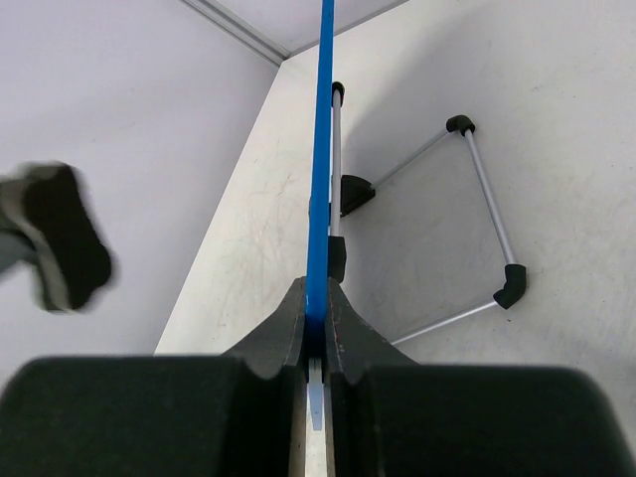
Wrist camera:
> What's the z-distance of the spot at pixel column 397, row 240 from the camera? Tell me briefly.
That's 31.5 centimeters.
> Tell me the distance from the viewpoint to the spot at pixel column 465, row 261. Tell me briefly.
25.5 centimeters from the camera.
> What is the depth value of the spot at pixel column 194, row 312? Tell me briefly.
It's about 65.4 centimeters away.
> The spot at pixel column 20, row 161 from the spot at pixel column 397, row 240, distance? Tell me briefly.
Around 65.9 centimeters.
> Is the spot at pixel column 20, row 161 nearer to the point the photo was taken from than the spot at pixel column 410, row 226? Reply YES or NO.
NO
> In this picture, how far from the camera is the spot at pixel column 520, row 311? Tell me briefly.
It's 21.4 centimeters away.
